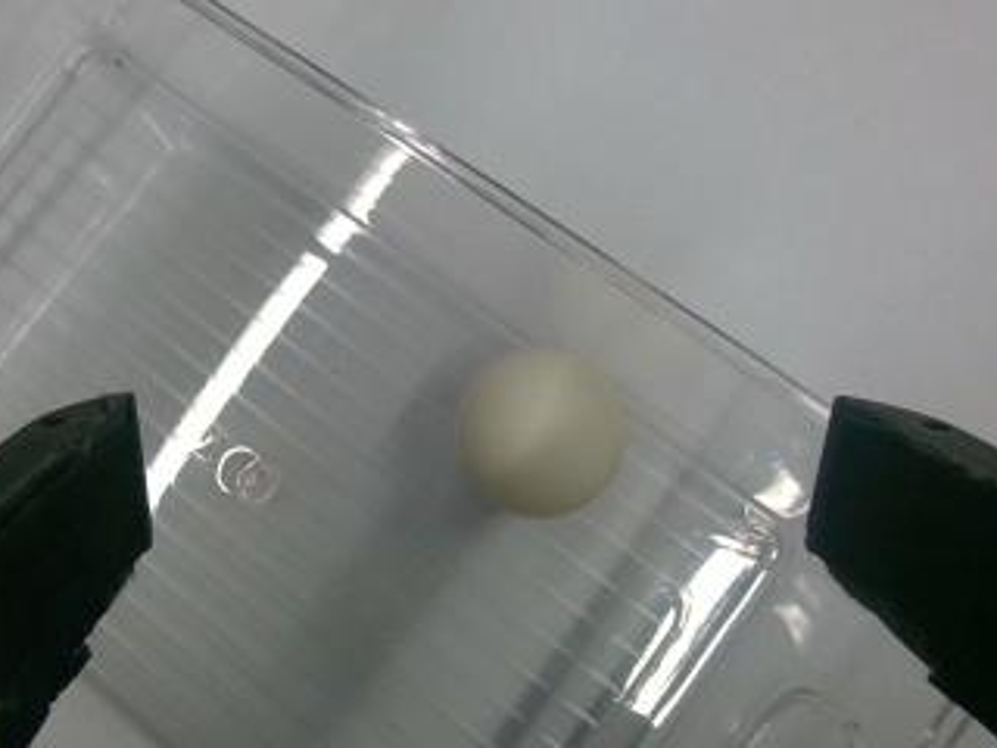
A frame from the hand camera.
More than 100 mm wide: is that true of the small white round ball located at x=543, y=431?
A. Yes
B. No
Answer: B
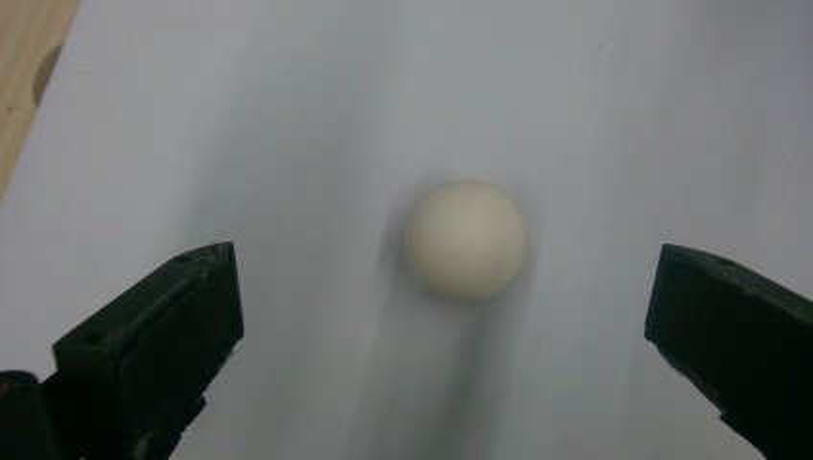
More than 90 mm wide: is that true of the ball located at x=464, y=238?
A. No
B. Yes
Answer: A
